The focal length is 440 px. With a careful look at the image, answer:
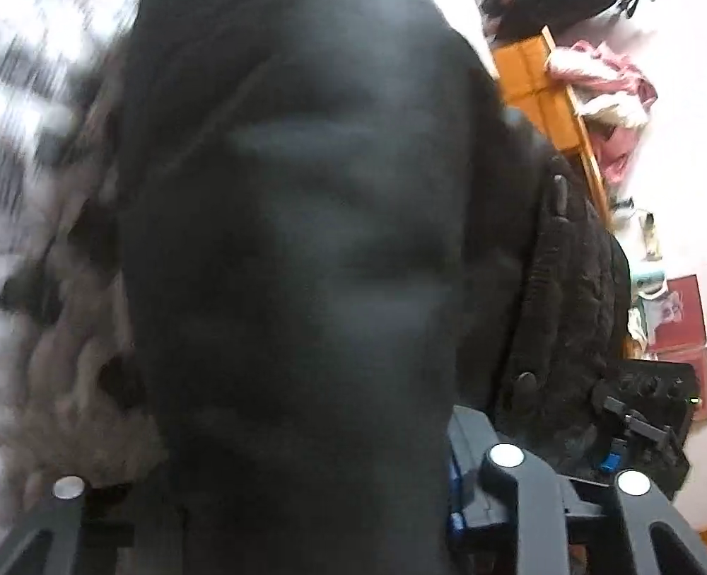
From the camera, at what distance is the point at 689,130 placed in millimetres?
1718

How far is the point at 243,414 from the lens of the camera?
7.2cm

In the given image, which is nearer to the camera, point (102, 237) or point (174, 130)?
point (174, 130)

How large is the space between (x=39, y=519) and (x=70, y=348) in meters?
0.052

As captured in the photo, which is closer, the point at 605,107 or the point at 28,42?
the point at 28,42

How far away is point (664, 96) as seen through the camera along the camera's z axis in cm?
180.1

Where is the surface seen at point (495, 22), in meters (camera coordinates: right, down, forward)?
(0.870, -1.588, 2.173)

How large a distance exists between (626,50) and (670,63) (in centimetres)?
29.0

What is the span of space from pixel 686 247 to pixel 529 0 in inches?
63.15

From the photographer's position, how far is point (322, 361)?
70 mm

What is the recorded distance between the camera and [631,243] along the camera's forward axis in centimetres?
189.4

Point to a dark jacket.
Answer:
(570, 276)

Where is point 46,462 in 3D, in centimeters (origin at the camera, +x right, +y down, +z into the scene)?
(-7.9, 4.7, 8.5)

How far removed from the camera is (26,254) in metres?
0.088

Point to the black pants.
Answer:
[307,234]

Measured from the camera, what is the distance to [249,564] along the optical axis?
6.3 centimetres

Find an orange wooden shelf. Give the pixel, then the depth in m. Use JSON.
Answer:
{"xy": [554, 100], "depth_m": 1.881}

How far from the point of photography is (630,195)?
1926 millimetres

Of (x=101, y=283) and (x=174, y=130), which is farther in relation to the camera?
(x=101, y=283)

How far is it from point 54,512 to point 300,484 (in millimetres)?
49
